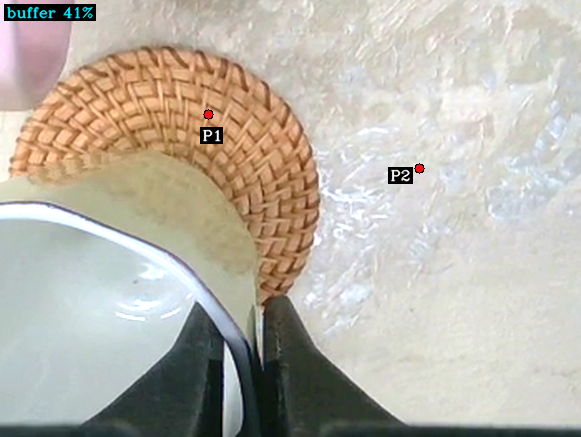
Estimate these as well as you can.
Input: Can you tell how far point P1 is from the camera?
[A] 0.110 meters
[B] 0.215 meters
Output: B
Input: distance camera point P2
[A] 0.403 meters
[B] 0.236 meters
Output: B
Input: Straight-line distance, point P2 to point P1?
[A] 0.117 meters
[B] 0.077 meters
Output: B
